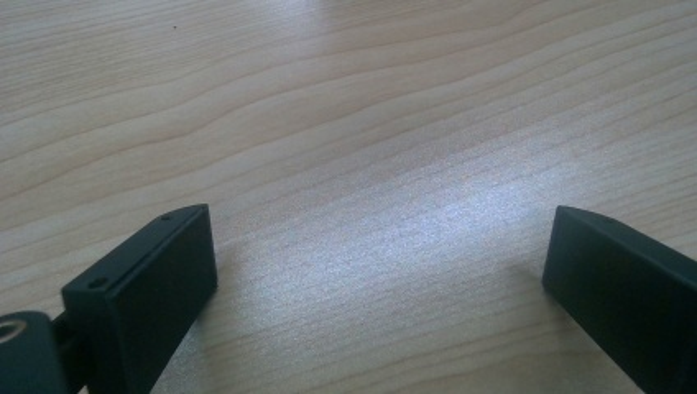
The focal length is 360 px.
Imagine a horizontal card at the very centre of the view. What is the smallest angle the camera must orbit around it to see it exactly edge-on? 64 deg
